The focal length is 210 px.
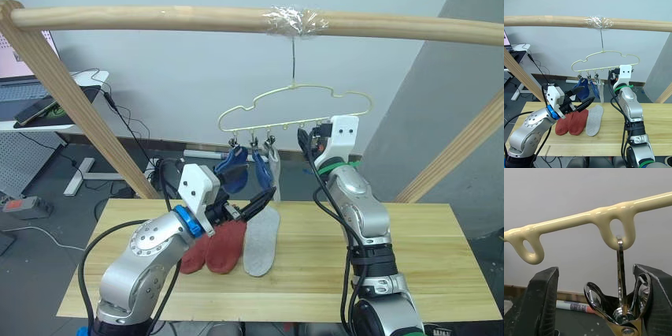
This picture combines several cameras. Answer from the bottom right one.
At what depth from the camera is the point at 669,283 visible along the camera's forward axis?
7.8 centimetres

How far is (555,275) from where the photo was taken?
0.313 ft

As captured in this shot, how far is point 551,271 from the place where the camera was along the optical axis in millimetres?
91

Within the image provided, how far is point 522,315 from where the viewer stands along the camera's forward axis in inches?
2.56

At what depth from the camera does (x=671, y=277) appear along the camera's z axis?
8.2cm

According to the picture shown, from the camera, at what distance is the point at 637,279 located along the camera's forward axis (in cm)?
9.9
